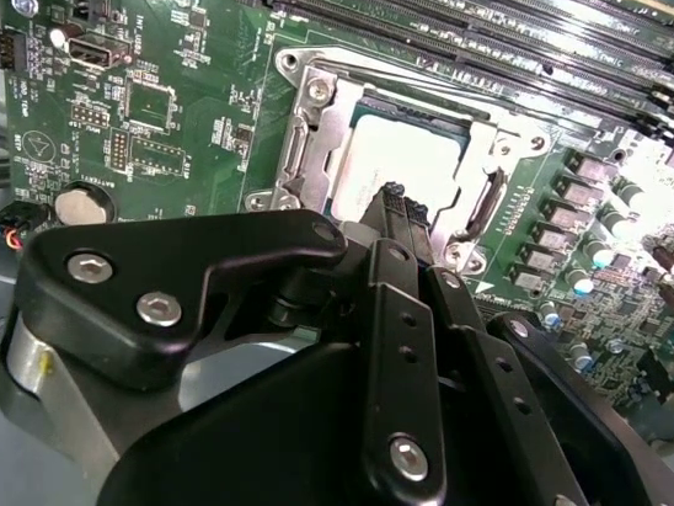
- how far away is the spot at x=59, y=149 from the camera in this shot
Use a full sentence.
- The distance from the camera to the spot at x=59, y=149 is 18.9 centimetres.
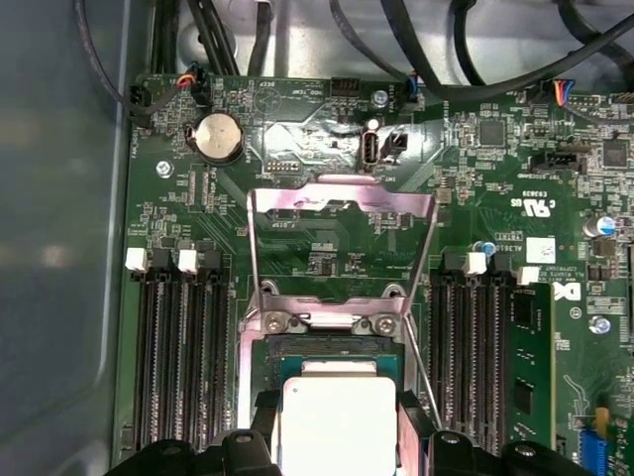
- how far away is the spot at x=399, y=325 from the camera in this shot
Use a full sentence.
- The distance from the camera to the spot at x=399, y=325 is 16.7 centimetres.
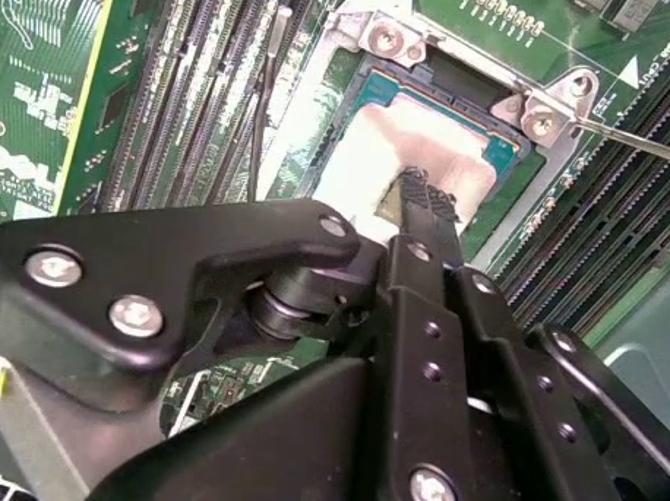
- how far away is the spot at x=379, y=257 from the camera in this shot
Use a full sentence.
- The distance from the camera to the spot at x=379, y=257 is 12.0 centimetres.
